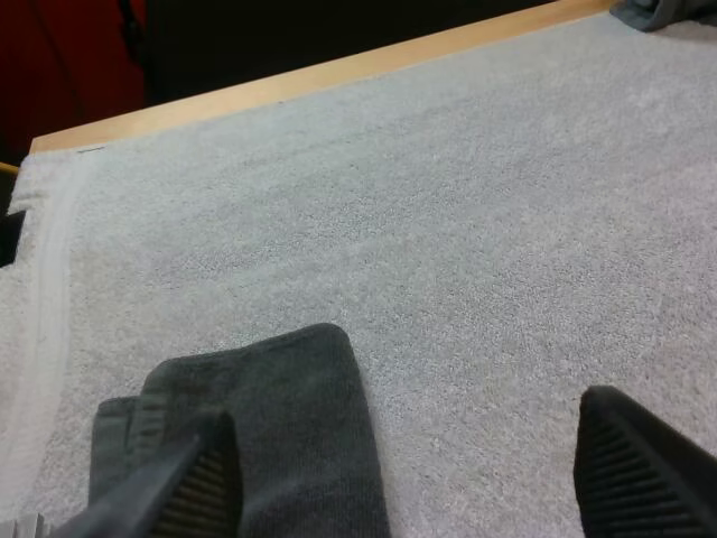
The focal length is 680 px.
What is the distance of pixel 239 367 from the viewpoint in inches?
15.07

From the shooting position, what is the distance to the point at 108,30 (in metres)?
0.988

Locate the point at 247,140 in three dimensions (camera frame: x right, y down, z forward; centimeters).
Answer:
(-11.4, -12.2, 59.5)

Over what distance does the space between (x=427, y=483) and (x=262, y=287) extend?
184 millimetres

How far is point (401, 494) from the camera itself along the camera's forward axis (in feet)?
1.110

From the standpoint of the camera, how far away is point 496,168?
51.3cm

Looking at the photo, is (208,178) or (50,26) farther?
(50,26)

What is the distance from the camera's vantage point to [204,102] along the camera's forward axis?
0.658 metres

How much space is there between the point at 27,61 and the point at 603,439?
1116 mm

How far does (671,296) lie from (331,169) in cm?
27.2

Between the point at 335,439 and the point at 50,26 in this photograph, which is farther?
the point at 50,26

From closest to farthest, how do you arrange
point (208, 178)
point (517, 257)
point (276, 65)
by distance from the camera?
1. point (517, 257)
2. point (208, 178)
3. point (276, 65)

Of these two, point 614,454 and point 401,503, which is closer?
point 614,454

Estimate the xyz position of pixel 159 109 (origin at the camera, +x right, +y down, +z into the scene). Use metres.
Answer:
(-0.211, -0.165, 0.664)

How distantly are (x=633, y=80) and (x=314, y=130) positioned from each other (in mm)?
269

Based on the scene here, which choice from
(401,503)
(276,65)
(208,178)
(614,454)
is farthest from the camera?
(276,65)

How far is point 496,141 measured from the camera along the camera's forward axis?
0.537 metres

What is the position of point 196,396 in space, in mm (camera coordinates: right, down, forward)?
(-99, 63, 374)

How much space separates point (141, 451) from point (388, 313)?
16.1 cm

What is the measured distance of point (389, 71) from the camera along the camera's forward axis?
0.644 metres

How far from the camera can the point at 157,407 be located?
14.68 inches

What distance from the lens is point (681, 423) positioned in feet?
1.126

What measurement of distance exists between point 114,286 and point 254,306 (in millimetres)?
110
